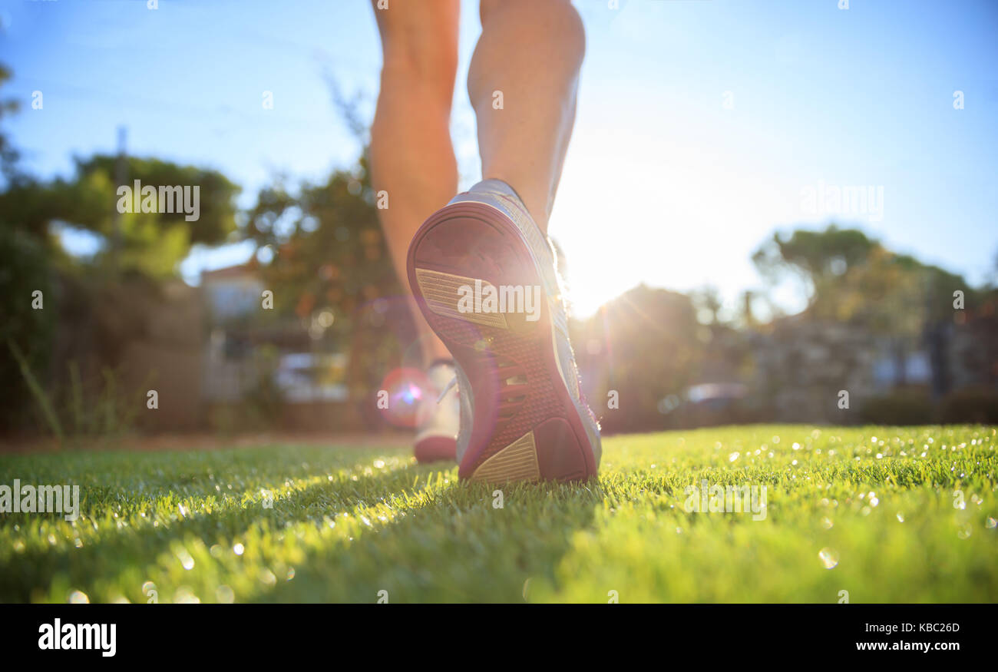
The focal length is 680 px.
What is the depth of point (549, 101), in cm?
54.4
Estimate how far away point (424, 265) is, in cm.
50.0
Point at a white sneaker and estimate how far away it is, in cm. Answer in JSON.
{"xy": [438, 415], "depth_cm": 67.7}
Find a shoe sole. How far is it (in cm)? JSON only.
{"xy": [499, 349], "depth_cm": 49.8}
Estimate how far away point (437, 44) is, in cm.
64.6
